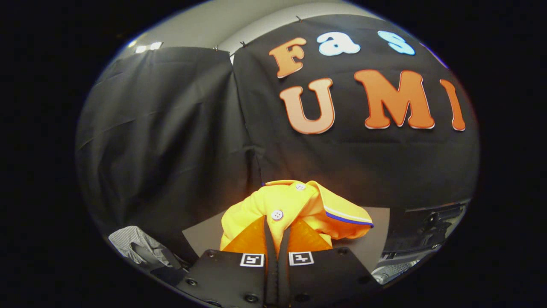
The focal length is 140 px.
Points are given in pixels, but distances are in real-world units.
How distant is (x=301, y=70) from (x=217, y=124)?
1.949ft

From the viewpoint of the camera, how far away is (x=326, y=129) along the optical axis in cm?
66.3

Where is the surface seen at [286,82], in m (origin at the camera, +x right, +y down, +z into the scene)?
(0.055, -0.488, 0.693)

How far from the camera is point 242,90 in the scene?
0.790m

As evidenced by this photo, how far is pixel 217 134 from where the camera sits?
0.722 m

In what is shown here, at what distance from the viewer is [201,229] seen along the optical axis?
298 mm

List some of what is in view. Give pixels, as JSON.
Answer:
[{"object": "grey striped garment", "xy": [129, 236]}, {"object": "yellow shirt", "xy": [286, 205]}]

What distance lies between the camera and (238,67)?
73.1 centimetres

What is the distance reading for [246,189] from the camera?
2.871 feet

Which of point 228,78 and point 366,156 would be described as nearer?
point 366,156

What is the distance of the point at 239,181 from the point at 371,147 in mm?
783

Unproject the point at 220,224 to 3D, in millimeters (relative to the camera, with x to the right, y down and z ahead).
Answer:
(-171, 236, 337)

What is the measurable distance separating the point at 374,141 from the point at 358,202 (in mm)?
409

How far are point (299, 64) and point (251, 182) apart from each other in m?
0.906

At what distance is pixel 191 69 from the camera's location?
0.524 m

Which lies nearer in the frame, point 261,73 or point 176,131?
point 176,131

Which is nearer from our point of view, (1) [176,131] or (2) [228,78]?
(1) [176,131]

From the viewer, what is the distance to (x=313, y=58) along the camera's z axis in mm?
543
